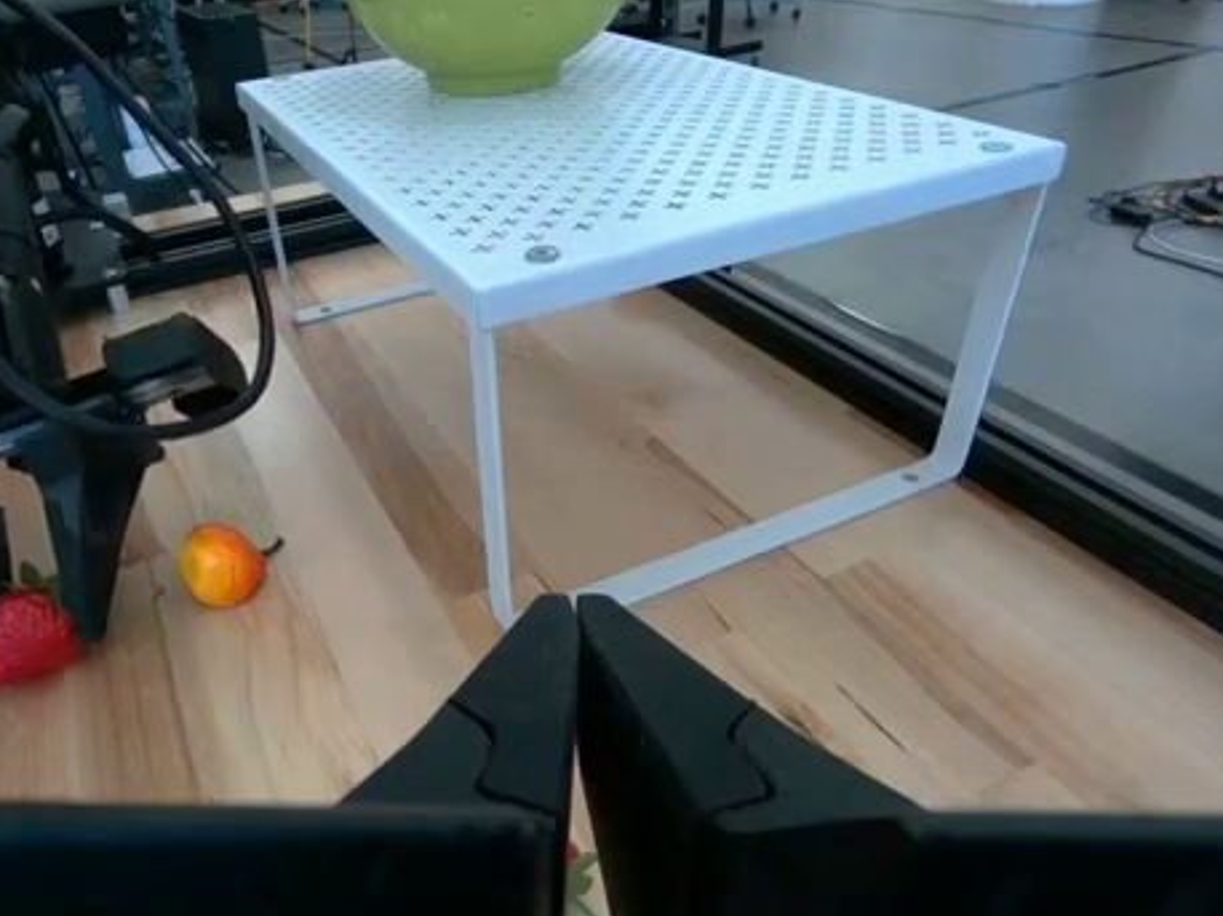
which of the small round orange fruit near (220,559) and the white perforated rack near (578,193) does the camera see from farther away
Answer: the small round orange fruit
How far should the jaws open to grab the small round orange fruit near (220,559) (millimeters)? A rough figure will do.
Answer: Looks like 33 millimeters.
